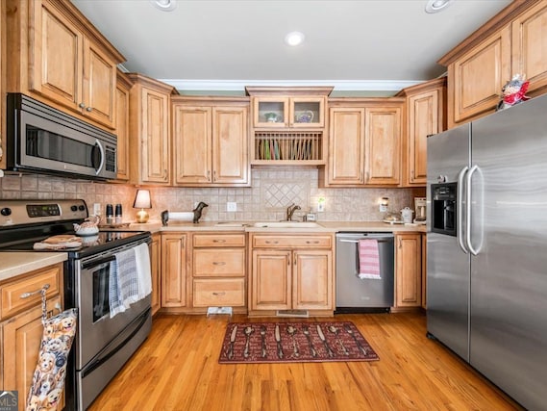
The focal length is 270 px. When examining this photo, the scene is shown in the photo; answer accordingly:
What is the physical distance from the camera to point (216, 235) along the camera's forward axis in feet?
9.17

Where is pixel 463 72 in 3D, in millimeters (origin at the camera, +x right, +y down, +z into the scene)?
(1644, -1148, 2428)

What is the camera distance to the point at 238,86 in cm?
329

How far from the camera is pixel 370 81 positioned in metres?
3.34

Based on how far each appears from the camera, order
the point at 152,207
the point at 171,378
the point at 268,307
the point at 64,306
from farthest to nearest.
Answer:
the point at 152,207 > the point at 268,307 > the point at 171,378 > the point at 64,306

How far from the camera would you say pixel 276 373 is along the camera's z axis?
1864 millimetres

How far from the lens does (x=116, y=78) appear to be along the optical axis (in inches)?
96.7

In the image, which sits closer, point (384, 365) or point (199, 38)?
point (384, 365)

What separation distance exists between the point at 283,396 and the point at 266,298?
1.12m

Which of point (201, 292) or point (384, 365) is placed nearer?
point (384, 365)

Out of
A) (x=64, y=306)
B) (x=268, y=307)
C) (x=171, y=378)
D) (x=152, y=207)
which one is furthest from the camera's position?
(x=152, y=207)

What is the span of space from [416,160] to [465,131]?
117 centimetres

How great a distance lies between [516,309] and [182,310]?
8.71ft

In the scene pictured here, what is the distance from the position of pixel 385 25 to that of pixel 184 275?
9.49 feet

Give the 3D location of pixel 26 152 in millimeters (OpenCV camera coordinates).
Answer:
(-1335, -285, 1432)

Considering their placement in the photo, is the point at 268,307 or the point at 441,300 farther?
the point at 268,307

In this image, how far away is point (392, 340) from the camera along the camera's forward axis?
2.35 meters

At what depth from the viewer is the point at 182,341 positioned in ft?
7.46

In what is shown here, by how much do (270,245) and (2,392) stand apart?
202 cm

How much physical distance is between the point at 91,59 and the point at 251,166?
5.74ft

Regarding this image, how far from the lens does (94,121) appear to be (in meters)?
2.03

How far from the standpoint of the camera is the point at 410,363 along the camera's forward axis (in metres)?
2.02

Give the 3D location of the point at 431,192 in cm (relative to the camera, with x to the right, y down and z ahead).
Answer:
(128, -11, 228)
